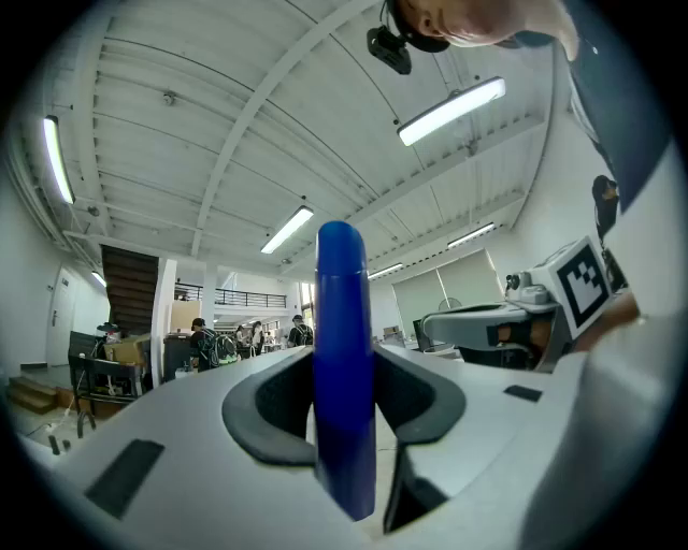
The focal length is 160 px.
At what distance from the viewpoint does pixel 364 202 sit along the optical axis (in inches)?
87.43

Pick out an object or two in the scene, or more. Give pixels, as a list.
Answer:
- bottle [344,376]

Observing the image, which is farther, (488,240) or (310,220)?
(488,240)

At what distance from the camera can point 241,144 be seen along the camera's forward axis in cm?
113.8

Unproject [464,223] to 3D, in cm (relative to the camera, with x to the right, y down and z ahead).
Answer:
(259.0, -95.1, 287.0)

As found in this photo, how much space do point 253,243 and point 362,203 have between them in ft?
6.545

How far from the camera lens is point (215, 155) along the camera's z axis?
1.142 metres

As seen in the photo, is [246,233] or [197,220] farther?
[246,233]

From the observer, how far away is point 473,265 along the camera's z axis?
4.242 m

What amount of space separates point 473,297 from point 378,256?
3.315 metres

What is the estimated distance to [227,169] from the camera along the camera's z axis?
52.28 inches

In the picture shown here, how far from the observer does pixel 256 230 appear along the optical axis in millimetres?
2357

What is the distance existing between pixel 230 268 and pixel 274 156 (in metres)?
2.372

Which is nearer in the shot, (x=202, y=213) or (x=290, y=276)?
(x=202, y=213)

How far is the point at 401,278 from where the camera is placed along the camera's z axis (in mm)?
5502

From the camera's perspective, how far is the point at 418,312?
16.757ft

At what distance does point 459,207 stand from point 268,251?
11.604ft

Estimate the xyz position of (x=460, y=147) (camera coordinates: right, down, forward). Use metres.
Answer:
(1.439, -1.477, 1.422)
